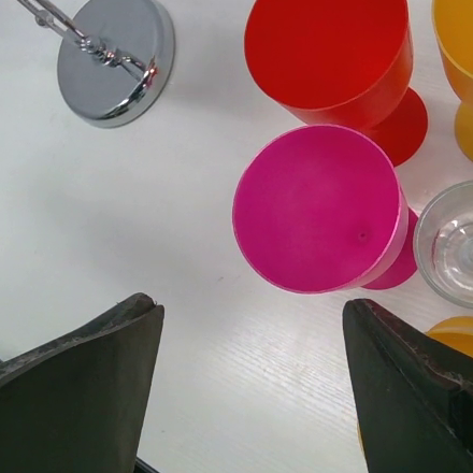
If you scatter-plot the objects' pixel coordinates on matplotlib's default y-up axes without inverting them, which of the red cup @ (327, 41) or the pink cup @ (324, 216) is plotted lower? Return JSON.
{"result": "the red cup"}

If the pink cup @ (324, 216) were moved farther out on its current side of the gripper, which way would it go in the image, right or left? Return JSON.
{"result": "right"}

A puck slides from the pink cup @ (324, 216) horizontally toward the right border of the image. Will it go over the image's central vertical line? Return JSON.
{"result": "no"}

